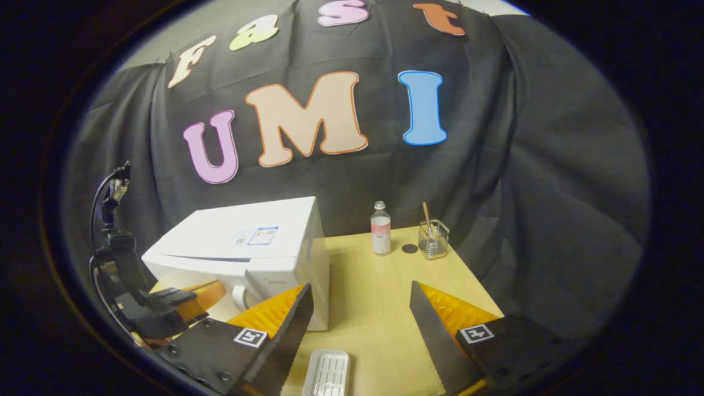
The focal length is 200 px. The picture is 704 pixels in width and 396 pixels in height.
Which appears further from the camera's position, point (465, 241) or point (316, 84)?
point (465, 241)

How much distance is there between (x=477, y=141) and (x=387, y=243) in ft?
1.738

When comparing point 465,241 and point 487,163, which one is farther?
point 465,241

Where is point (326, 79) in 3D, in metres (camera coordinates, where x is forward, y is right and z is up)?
(0.495, -0.083, 0.414)

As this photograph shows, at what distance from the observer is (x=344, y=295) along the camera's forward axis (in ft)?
1.480

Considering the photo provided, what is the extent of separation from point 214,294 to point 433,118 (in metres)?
0.747

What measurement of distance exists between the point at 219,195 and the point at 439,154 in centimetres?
85.0

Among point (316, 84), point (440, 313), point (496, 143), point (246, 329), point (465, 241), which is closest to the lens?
point (246, 329)

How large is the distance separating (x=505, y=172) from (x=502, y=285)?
66.8cm

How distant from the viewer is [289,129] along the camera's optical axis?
559mm

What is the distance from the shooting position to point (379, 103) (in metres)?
0.535

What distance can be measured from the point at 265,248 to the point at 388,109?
1.777 feet

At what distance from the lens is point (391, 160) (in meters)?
0.620

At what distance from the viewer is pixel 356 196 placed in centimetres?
67.2

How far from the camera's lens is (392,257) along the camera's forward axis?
0.588 meters

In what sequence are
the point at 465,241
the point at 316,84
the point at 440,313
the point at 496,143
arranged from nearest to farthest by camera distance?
the point at 440,313 → the point at 316,84 → the point at 496,143 → the point at 465,241

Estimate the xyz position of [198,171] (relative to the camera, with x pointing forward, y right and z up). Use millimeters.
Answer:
(617, -635, 132)

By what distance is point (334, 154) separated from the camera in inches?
23.76

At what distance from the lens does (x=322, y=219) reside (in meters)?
0.703

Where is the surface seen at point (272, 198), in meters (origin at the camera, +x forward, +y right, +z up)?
(0.665, -0.284, 0.002)

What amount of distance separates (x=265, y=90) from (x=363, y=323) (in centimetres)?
79.2

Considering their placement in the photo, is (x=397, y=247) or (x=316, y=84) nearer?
(x=316, y=84)

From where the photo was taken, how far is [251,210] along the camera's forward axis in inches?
17.71
